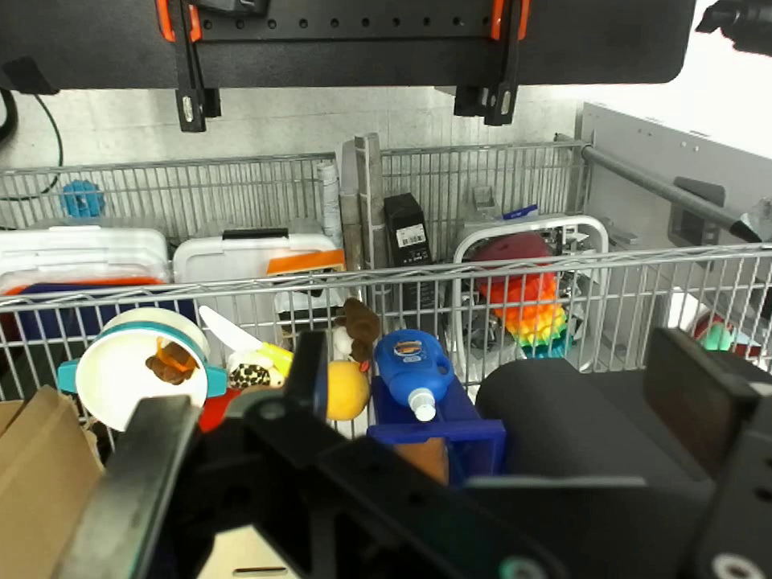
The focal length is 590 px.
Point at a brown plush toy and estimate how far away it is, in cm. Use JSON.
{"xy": [358, 330], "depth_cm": 62.2}
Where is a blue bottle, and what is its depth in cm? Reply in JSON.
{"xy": [415, 368], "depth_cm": 59.6}
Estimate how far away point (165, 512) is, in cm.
8.8
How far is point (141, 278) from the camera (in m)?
1.000
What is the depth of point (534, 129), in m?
1.312
